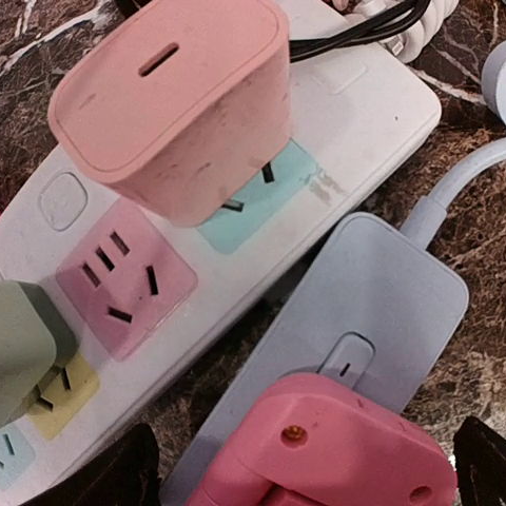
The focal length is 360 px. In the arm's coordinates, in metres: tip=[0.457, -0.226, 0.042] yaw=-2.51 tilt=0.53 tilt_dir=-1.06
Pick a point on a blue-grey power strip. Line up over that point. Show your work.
Blue-grey power strip: pixel (377, 295)
Where the gripper would land: (308, 445)
Error right in the image ≈ 0.018 m
Error up in the image ≈ 0.043 m
Image right, in the arm's axes = (cos(yaw), sin(yaw)) = (cos(-2.51), sin(-2.51)) = (-0.807, -0.590)
Image up, in the arm's axes = (-sin(yaw), cos(yaw)) = (0.590, -0.807)
Move = error right * image right + error up * image up = 0.018 * (-0.807, -0.590) + 0.043 * (0.590, -0.807) = (0.011, -0.045) m
New position = tip + move = (0.457, -0.226) + (0.011, -0.045) = (0.468, -0.271) m
Distance to move = sqrt(0.011^2 + (-0.045)^2) = 0.046 m
Already lined up (within 0.02 m)? 0.046 >= 0.02, so no
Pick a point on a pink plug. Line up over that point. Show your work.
Pink plug: pixel (319, 438)
Where the gripper would land: (308, 445)
Error right in the image ≈ 0.000 m
Error up in the image ≈ 0.012 m
Image right, in the arm's axes = (cos(yaw), sin(yaw)) = (cos(-2.51), sin(-2.51)) = (-0.807, -0.590)
Image up, in the arm's axes = (-sin(yaw), cos(yaw)) = (0.590, -0.807)
Move = error right * image right + error up * image up = 0.000 * (-0.807, -0.590) + 0.012 * (0.590, -0.807) = (0.007, -0.010) m
New position = tip + move = (0.457, -0.226) + (0.007, -0.010) = (0.464, -0.236) m
Distance to move = sqrt(0.007^2 + (-0.010)^2) = 0.012 m
Already lined up (within 0.02 m)? 0.012 < 0.02, so yes
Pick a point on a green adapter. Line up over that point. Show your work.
Green adapter: pixel (8, 348)
Where the gripper would land: (308, 445)
Error right in the image ≈ -0.068 m
Error up in the image ≈ 0.031 m
Image right, in the arm's axes = (cos(yaw), sin(yaw)) = (cos(-2.51), sin(-2.51)) = (-0.807, -0.590)
Image up, in the arm's axes = (-sin(yaw), cos(yaw)) = (0.590, -0.807)
Move = error right * image right + error up * image up = -0.068 * (-0.807, -0.590) + 0.031 * (0.590, -0.807) = (0.073, 0.015) m
New position = tip + move = (0.457, -0.226) + (0.073, 0.015) = (0.530, -0.211) m
Distance to move = sqrt(0.073^2 + 0.015^2) = 0.075 m
Already lined up (within 0.02 m)? 0.075 >= 0.02, so no
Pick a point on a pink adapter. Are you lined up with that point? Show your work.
Pink adapter: pixel (172, 100)
Where the gripper would land: (308, 445)
Error right in the image ≈ -0.024 m
Error up in the image ≈ 0.072 m
Image right, in the arm's axes = (cos(yaw), sin(yaw)) = (cos(-2.51), sin(-2.51)) = (-0.807, -0.590)
Image up, in the arm's axes = (-sin(yaw), cos(yaw)) = (0.590, -0.807)
Move = error right * image right + error up * image up = -0.024 * (-0.807, -0.590) + 0.072 * (0.590, -0.807) = (0.062, -0.044) m
New position = tip + move = (0.457, -0.226) + (0.062, -0.044) = (0.519, -0.270) m
Distance to move = sqrt(0.062^2 + (-0.044)^2) = 0.076 m
Lined up (within 0.02 m)? 0.076 >= 0.02, so no
